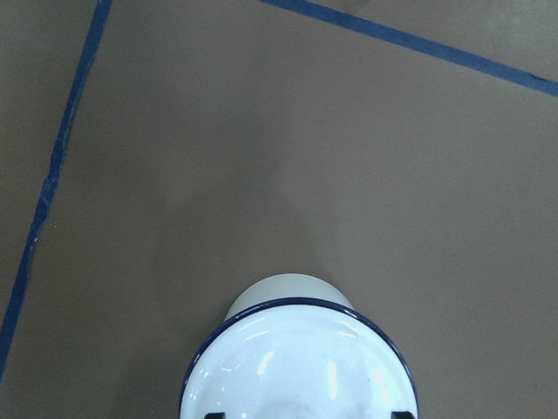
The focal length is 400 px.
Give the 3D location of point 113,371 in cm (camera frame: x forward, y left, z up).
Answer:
(28.3, 11.6, -11.2)

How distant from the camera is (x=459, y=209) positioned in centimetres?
28.0

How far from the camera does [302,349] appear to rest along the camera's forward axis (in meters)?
0.172

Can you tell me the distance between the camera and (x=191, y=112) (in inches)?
10.97

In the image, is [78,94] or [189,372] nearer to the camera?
[189,372]

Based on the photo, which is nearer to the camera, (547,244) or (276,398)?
(276,398)

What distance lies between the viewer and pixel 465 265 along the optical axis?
11.09 inches

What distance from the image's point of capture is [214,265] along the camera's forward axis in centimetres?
28.2

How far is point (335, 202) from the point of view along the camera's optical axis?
28.0 cm

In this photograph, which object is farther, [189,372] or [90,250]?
[90,250]

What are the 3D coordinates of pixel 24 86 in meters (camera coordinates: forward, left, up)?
(0.278, 0.175, 0.086)

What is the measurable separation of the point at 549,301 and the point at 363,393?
191 millimetres

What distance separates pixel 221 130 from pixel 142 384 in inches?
7.30

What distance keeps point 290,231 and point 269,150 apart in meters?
0.058

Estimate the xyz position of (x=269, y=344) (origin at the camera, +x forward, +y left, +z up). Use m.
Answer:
(0.173, 0.004, -0.057)

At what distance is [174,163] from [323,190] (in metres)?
0.105

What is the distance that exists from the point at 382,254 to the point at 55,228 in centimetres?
22.8

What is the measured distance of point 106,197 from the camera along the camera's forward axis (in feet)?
0.919

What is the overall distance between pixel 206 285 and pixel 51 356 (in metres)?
0.119

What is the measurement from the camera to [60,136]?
27.9 centimetres

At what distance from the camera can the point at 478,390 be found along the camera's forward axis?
0.284 m
